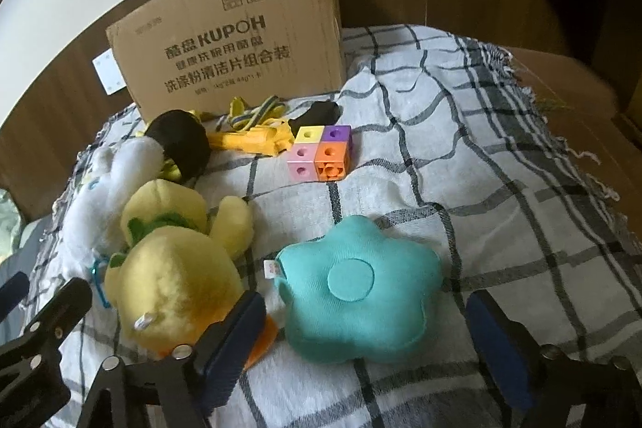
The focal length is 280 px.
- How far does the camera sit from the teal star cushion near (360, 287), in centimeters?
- 11.9 cm
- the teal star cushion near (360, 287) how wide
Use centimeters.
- 7.2 cm
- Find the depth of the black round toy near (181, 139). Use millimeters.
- 182 mm
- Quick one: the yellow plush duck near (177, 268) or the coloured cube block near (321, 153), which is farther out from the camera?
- the coloured cube block
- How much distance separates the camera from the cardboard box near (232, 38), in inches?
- 7.8 in
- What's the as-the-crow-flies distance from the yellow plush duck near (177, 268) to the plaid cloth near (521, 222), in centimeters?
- 17.6 cm
